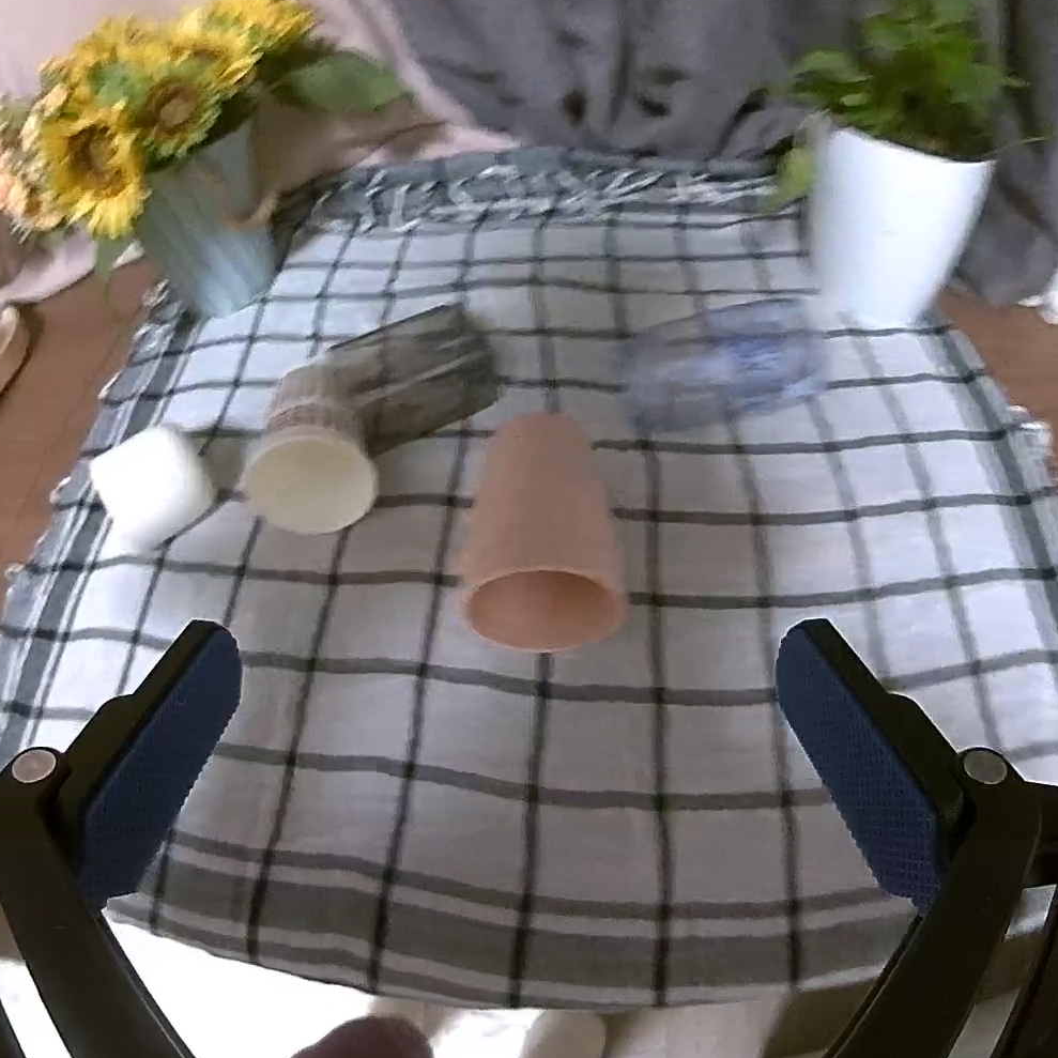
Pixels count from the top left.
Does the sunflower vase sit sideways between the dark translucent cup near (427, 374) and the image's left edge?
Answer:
Yes.
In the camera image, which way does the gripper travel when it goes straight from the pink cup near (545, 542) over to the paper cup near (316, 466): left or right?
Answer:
Left.
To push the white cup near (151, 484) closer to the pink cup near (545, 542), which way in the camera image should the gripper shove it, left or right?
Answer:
Right.
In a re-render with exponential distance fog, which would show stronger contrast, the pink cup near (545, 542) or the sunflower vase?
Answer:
The pink cup.
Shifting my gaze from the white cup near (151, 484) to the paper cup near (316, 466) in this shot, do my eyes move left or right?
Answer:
Right.
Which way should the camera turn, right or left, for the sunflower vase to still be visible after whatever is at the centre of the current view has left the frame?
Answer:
Left.
